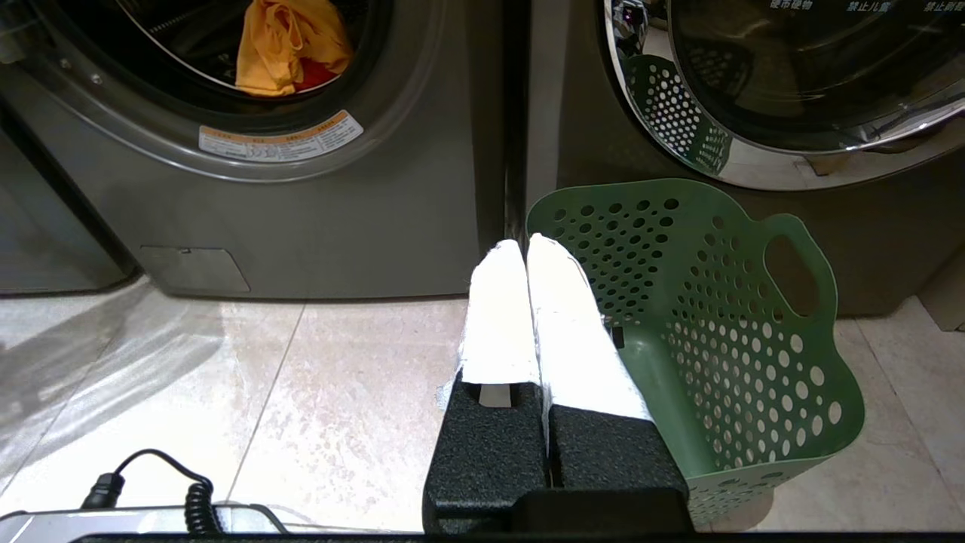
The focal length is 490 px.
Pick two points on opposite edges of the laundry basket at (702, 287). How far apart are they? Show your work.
Physical span ≈ 39.1 cm
Endpoints: (640, 181), (809, 468)
Span in pixels = √((809 − 640)² + (468 − 181)²) = 333 px
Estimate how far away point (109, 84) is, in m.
0.653
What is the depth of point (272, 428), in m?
0.798
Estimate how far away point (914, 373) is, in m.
0.822
